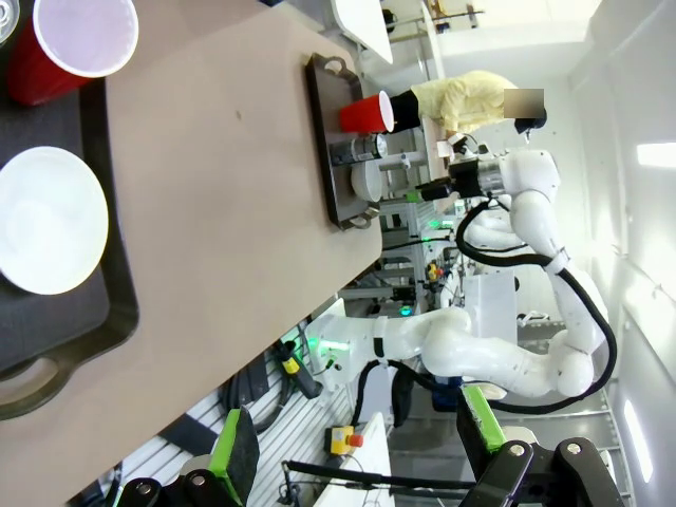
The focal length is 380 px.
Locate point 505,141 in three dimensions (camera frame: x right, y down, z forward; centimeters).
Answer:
(199.8, -137.1, 389.8)

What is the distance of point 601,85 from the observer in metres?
3.187

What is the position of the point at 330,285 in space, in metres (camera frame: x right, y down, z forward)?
(0.002, 0.061, 0.969)

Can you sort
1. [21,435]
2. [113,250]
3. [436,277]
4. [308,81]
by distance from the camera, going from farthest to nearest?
[436,277], [308,81], [113,250], [21,435]

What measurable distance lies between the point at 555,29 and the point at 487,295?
3451 millimetres

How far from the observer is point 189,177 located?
506 mm

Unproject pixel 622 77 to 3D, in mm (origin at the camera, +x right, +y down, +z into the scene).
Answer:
(3001, -1885, 2757)

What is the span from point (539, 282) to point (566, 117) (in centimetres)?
203.3

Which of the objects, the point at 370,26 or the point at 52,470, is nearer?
the point at 52,470

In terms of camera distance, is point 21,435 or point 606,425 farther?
point 606,425

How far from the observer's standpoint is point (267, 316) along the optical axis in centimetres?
69.2

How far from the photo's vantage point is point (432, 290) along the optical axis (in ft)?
8.952

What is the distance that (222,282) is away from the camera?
0.578 metres

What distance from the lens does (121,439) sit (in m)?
0.354

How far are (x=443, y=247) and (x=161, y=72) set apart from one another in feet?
8.358

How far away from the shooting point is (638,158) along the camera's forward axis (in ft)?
9.090

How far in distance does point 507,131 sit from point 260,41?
13.026ft

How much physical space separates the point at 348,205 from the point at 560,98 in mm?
4293

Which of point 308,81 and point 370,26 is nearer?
point 308,81

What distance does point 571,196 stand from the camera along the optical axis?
3921 mm

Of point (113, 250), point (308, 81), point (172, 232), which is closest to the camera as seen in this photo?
point (113, 250)

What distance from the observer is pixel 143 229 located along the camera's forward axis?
16.51 inches

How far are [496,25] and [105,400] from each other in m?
4.710
